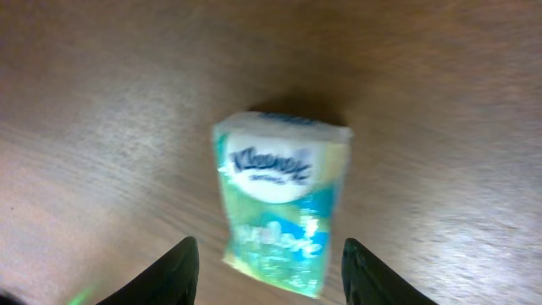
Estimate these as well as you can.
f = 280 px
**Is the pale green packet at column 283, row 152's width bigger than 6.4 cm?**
no

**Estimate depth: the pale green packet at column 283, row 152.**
3.8 in

